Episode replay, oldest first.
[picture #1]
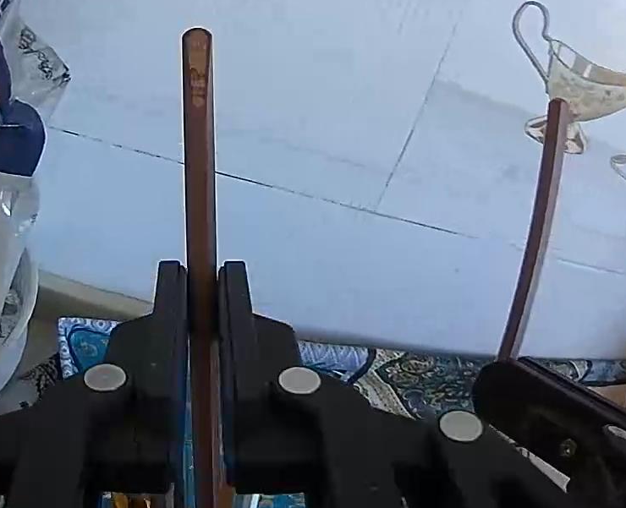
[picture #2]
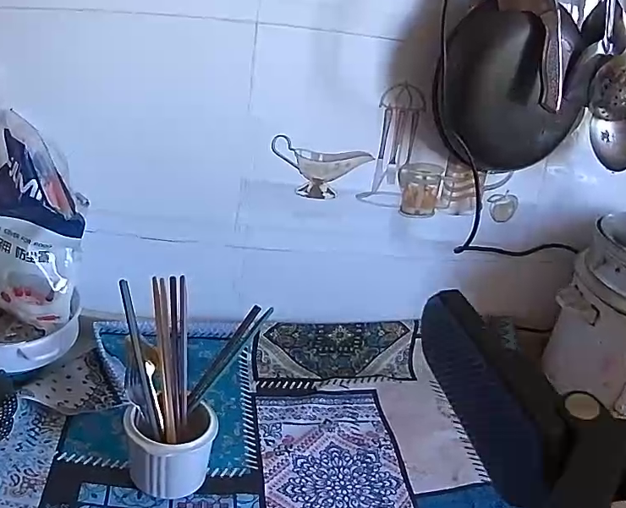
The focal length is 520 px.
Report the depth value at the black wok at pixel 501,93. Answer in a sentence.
The camera sees the black wok at pixel 501,93 at a depth of 57 cm.
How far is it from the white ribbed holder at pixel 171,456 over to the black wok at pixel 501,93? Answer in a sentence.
The straight-line distance between the white ribbed holder at pixel 171,456 and the black wok at pixel 501,93 is 53 cm.
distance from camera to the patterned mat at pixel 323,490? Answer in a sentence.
The distance between the camera and the patterned mat at pixel 323,490 comes out to 55 cm.
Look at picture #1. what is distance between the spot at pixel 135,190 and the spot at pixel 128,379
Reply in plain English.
Straight-line distance, the spot at pixel 135,190 to the spot at pixel 128,379: 25 cm.
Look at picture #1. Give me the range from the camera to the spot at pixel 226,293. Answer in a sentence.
Seen from the camera, the spot at pixel 226,293 lies at a depth of 11 cm.
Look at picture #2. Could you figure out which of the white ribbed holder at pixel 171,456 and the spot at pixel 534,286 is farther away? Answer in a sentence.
Looking at the white ribbed holder at pixel 171,456 and the spot at pixel 534,286, the one further back is the spot at pixel 534,286.
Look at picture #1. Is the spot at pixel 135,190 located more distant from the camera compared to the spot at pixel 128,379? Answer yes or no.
Yes
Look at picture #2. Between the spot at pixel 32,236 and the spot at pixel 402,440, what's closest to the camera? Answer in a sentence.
Between the spot at pixel 32,236 and the spot at pixel 402,440, the one that comes first in depth is the spot at pixel 32,236.
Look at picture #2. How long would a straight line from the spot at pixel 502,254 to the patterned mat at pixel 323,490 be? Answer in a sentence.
A string stretched from the spot at pixel 502,254 to the patterned mat at pixel 323,490 would measure 43 cm.
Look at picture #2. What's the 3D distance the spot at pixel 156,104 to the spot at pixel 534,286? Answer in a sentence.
Between the spot at pixel 156,104 and the spot at pixel 534,286, the distance is 64 cm.
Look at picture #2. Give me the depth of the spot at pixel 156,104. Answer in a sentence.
The spot at pixel 156,104 sits 59 cm from the camera.
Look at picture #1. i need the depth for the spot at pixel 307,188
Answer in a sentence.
The camera sees the spot at pixel 307,188 at a depth of 32 cm.
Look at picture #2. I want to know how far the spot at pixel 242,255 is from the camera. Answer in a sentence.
The distance between the camera and the spot at pixel 242,255 comes out to 70 cm.
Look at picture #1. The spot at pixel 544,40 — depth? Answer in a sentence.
The spot at pixel 544,40 has a depth from the camera of 26 cm.
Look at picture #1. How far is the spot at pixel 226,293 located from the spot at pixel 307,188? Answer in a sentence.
The Euclidean distance from the spot at pixel 226,293 to the spot at pixel 307,188 measures 22 cm.
